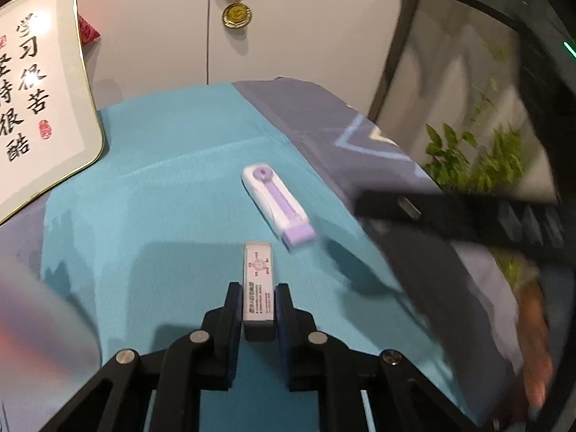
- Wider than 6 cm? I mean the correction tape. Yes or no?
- No.
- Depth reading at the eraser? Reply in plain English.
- Roughly 12.1 cm.
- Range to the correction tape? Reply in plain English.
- It's roughly 16.6 cm from the lens.
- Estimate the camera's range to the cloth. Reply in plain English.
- Depth: 16.8 cm.
